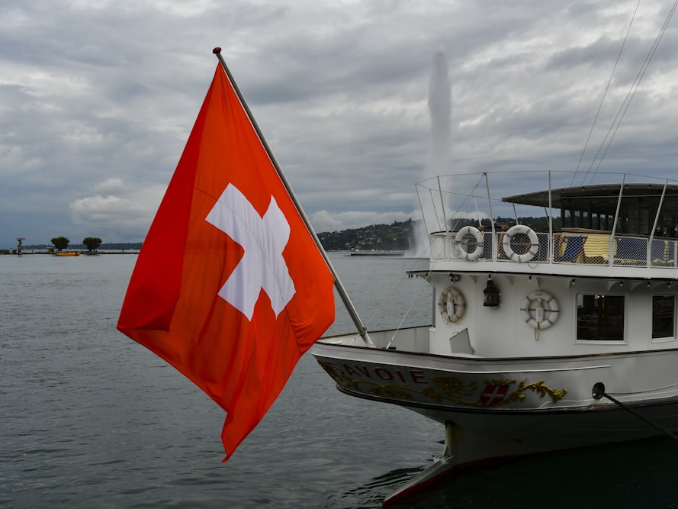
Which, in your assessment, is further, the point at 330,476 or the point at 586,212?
the point at 586,212

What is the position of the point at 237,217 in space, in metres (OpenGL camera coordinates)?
(-1.24, 0.45, -8.10)

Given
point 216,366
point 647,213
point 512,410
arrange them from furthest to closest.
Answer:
point 647,213
point 512,410
point 216,366

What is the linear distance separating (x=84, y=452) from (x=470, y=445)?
27.9 ft

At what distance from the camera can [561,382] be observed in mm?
11810

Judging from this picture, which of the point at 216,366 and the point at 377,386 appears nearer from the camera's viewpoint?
the point at 216,366

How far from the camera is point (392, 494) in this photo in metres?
11.9

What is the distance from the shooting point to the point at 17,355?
90.7 ft

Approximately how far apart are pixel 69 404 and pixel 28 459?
5.22m

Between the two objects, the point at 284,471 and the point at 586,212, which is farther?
the point at 586,212

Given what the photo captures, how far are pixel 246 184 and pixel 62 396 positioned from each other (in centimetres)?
1507

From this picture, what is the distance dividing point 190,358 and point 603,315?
352 inches

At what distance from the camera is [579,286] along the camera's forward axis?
1284 cm

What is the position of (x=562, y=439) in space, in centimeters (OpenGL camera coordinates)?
(435, -361, -1300)

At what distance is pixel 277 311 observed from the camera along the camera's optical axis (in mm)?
8024

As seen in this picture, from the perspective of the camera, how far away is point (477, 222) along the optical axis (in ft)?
49.8

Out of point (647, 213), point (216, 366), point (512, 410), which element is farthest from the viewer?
point (647, 213)

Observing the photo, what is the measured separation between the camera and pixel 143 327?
7.33 metres

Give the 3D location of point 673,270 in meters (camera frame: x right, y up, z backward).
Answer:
(6.80, -0.33, -13.61)

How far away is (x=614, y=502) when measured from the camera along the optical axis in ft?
38.7

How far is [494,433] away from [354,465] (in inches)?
125

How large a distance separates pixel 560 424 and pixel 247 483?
609 cm

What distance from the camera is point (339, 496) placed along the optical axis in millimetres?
12266
